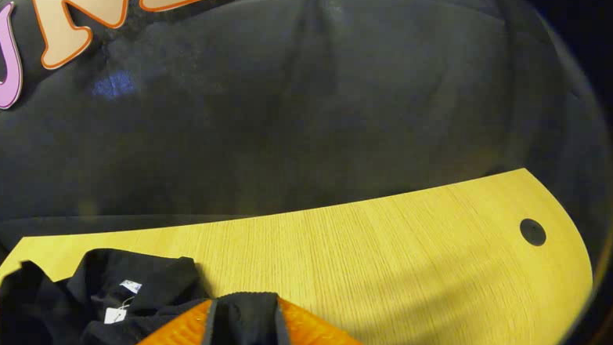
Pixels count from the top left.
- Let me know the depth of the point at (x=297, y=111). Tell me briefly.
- Roughly 325 millimeters.
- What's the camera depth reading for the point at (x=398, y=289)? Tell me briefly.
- Estimated at 201 millimeters.
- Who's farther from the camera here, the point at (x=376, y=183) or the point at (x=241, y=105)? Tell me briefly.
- The point at (x=376, y=183).
